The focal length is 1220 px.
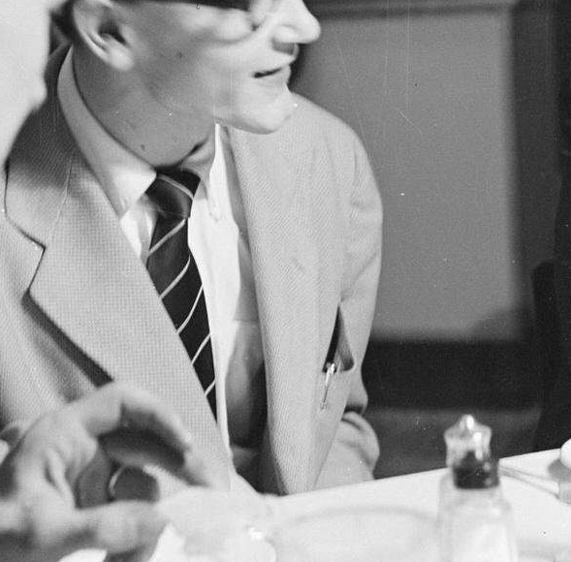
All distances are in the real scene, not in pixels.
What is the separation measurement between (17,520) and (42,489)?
29 millimetres

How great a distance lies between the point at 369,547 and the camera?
2.67ft

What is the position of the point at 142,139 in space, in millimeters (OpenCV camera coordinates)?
(-133, -133, 1153)

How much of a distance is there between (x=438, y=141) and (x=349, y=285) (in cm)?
17

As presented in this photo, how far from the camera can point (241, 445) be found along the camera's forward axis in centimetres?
125

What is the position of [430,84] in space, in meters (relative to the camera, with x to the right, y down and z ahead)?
(0.15, -0.20, 1.22)

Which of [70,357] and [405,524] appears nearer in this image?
[405,524]

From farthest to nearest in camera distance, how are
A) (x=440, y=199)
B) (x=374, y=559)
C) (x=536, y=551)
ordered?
(x=440, y=199)
(x=536, y=551)
(x=374, y=559)

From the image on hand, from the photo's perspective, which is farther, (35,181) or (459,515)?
(35,181)

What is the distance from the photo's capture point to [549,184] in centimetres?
125

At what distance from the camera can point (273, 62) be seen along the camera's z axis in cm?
112

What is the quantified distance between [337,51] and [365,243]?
7.9 inches

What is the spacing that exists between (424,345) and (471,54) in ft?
0.97

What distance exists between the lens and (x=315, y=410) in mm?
1269

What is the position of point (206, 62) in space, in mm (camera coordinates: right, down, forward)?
(-70, -195, 1089)

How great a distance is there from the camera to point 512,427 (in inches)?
50.3

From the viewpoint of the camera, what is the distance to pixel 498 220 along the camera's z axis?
47.6 inches

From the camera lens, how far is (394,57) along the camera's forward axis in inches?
46.3

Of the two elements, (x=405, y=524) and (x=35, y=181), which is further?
(x=35, y=181)

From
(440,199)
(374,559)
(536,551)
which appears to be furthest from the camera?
(440,199)

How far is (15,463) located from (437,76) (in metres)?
0.55

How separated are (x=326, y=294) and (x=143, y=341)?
0.21m

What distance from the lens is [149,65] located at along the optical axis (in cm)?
109
